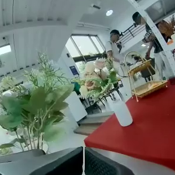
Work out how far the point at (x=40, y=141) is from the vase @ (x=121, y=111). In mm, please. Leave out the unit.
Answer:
325
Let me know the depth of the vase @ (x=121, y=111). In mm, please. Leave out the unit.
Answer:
359
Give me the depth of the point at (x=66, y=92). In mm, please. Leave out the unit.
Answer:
165
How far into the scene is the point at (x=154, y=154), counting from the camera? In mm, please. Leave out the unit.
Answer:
153
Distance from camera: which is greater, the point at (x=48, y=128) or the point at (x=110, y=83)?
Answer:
point at (x=110, y=83)
